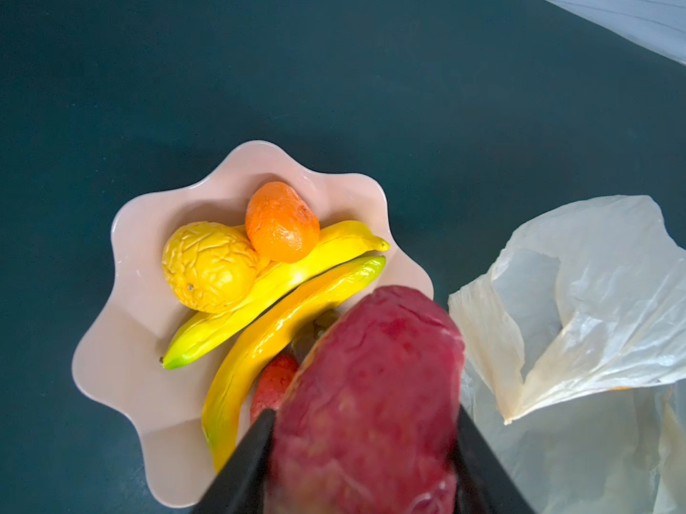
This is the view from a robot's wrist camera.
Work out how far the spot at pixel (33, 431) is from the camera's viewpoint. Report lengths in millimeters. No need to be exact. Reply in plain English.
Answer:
252 mm or so.
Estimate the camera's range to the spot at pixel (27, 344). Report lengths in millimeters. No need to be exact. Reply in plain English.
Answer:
Depth: 252 mm.
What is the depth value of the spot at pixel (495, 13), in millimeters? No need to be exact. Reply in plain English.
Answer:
Maybe 382 mm.
